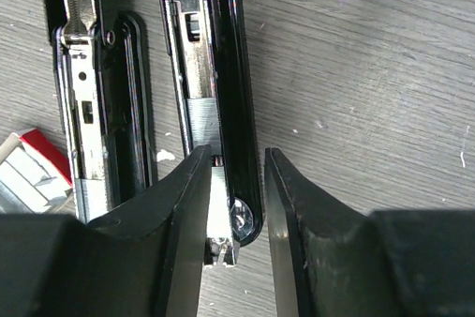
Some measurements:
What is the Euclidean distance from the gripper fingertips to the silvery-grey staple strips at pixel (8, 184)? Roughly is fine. 0.14 meters
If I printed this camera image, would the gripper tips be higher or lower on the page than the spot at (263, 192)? higher
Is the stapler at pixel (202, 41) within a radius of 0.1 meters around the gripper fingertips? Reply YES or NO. YES
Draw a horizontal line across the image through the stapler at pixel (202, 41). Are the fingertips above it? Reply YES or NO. NO
